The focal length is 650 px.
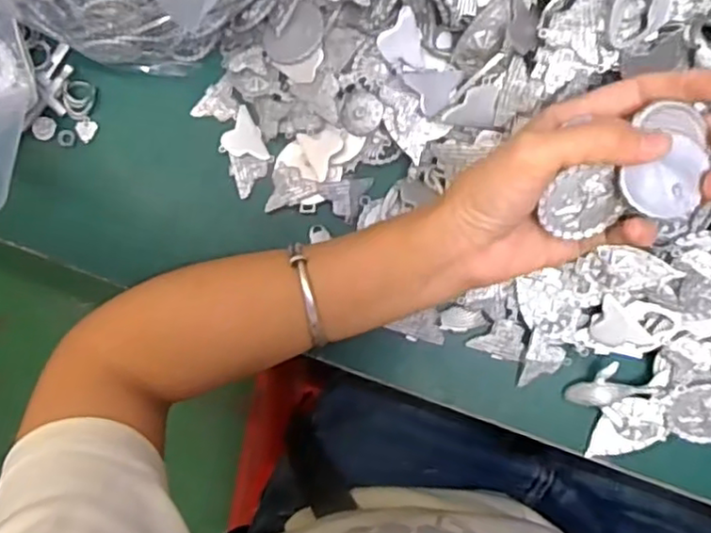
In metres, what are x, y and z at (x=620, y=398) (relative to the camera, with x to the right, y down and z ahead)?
(0.142, 0.075, 0.394)

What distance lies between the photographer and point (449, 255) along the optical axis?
33.0 cm

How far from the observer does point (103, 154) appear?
40.5 cm

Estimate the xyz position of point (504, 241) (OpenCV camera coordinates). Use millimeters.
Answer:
(68, -11, 333)

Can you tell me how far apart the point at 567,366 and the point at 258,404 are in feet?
2.14

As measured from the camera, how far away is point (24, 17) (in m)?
0.34

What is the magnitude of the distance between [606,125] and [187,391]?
0.767 ft

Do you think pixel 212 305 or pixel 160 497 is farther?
pixel 212 305

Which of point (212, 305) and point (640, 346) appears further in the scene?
point (640, 346)

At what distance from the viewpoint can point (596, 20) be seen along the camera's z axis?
0.35m

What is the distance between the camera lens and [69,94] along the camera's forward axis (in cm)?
39.0

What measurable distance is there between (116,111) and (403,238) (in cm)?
20.5

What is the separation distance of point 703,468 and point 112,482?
12.64 inches

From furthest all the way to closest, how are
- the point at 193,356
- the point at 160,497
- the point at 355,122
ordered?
the point at 355,122, the point at 193,356, the point at 160,497

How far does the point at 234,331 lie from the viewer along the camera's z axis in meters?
0.34

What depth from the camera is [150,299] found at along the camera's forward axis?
1.119 feet

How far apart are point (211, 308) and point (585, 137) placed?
190 millimetres

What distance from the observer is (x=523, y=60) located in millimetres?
367

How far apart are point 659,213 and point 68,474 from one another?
0.932 feet

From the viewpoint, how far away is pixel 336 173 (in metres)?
0.40

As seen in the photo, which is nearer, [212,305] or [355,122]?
[212,305]

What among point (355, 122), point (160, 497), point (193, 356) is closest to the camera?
point (160, 497)

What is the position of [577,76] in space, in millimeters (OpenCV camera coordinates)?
(107, -94, 360)
